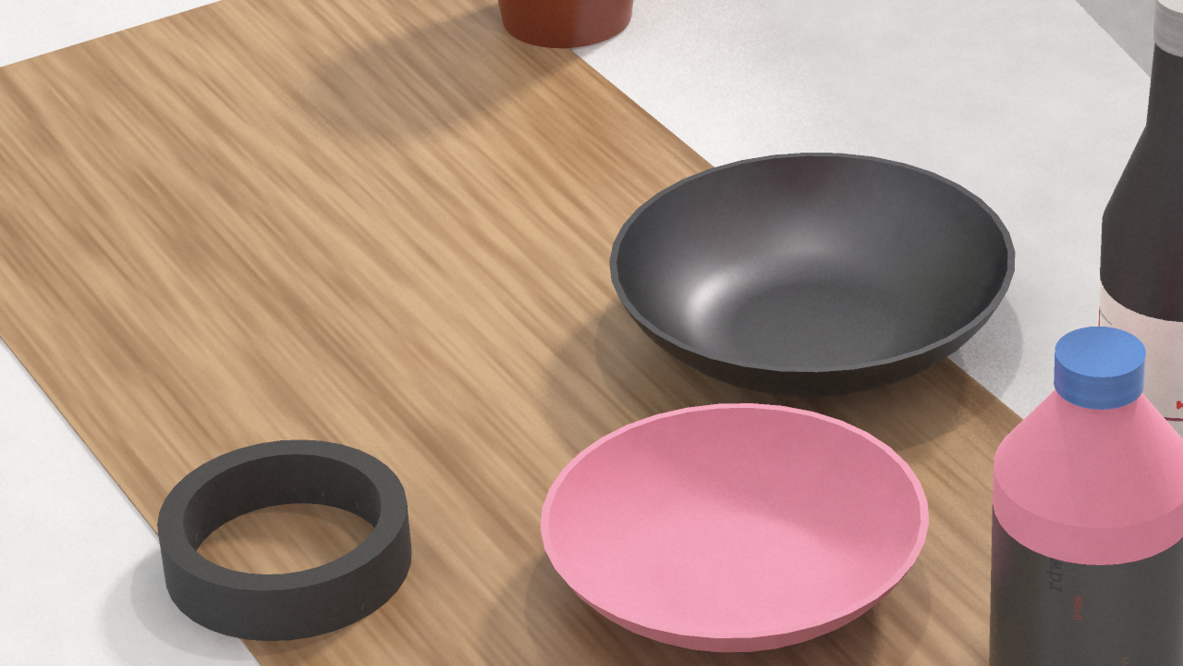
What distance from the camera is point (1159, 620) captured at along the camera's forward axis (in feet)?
3.766

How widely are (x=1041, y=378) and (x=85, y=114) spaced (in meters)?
0.491

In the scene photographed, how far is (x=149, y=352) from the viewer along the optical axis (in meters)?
1.428

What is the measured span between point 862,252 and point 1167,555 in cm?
34.1

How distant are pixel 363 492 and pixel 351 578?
0.206ft

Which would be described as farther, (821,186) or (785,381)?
(821,186)

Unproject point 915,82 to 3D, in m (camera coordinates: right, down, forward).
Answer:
(0.152, -0.118, 1.587)

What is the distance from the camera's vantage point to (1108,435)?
1119mm

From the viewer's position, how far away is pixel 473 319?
1.436 metres

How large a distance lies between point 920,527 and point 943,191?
0.755 ft

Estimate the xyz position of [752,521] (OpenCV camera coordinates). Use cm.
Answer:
(6.2, 7.3, 130.3)

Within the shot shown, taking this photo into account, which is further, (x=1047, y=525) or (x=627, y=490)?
(x=627, y=490)

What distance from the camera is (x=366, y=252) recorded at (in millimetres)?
1485

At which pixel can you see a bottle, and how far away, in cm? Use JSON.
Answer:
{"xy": [1089, 518], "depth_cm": 111.9}

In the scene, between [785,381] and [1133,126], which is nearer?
[785,381]

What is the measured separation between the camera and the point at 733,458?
1.318m

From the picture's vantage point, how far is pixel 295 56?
1.635 meters

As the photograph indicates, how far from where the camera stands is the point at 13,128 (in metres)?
1.591
